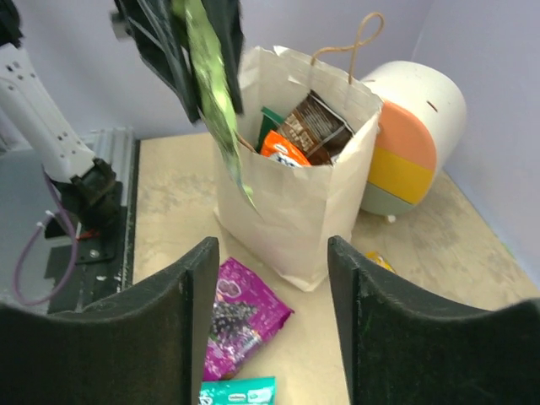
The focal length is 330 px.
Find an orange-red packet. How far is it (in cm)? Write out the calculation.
Pixel: (278, 149)
Endpoints: (264, 141), (309, 163)
Size in pixels = sqrt((309 - 264)^2 + (163 - 141)^2) = 50 px
Actual size ≈ 8.1 cm
Depth = focal length * actual size / size in pixels = 330 * 8.1 / 50 = 53.5 cm
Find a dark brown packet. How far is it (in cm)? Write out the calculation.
Pixel: (315, 130)
Endpoints: (300, 149), (334, 113)
Size in pixels = sqrt((334 - 300)^2 + (149 - 113)^2) = 50 px
Actual size ≈ 7.6 cm
Depth = focal length * actual size / size in pixels = 330 * 7.6 / 50 = 50.2 cm
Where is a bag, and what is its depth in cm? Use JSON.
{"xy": [306, 206], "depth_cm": 40.3}
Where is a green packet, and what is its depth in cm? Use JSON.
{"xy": [254, 390], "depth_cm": 43.0}
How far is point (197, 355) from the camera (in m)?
0.109
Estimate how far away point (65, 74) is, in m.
0.705
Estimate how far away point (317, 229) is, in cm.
43.4
